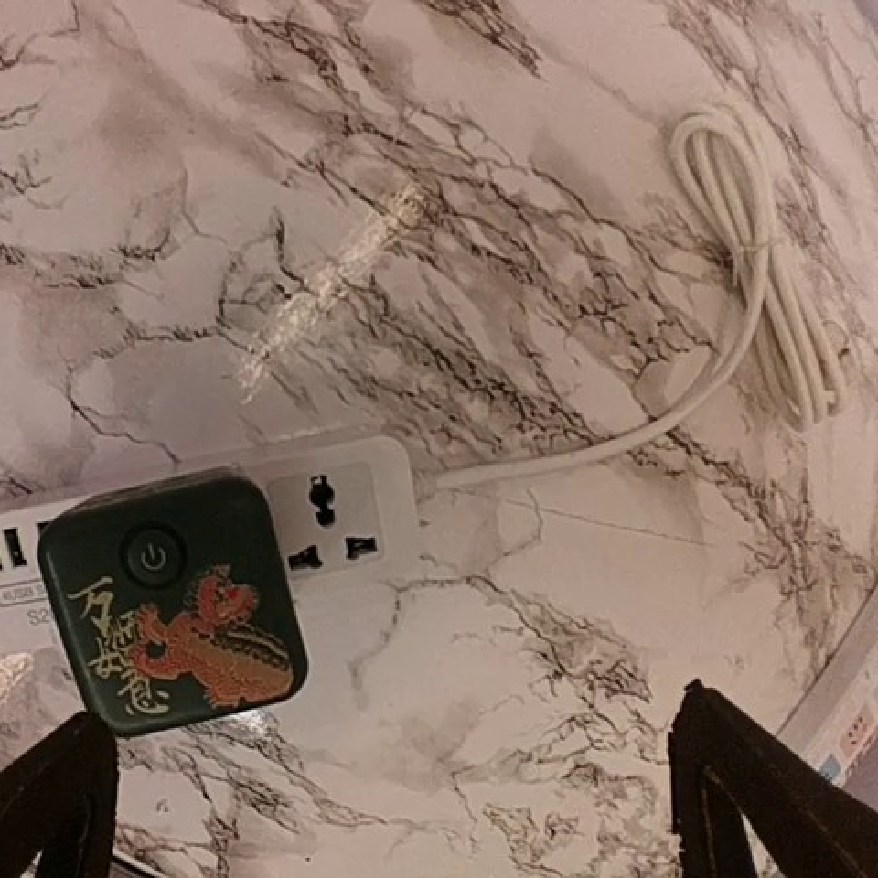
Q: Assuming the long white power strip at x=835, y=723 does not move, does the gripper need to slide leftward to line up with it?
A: No.
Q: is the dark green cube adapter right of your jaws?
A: No.
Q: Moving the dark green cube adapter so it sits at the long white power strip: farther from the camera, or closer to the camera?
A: Farther.
